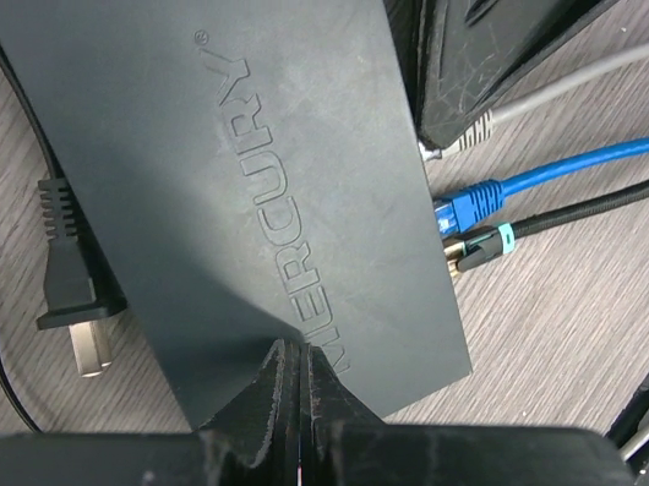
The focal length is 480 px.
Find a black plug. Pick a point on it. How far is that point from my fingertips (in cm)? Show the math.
Where the fingertips would meet: at (297, 354), depth ≈ 14.9 cm
Black plug: at (82, 291), depth ≈ 13.0 cm
Forward = object depth - fingertip depth = 13.0 - 14.9 = -1.9 cm
Right of the fingertips ≈ -5.8 cm
Down from the fingertips ≈ -1.9 cm
Total distance = √(forward² + right² + down²) = √((-1.9)² + (-5.8)² + (-1.9)²) = 6.4 cm
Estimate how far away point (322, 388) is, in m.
0.103
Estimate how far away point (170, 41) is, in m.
0.120
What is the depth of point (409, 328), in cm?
16.3
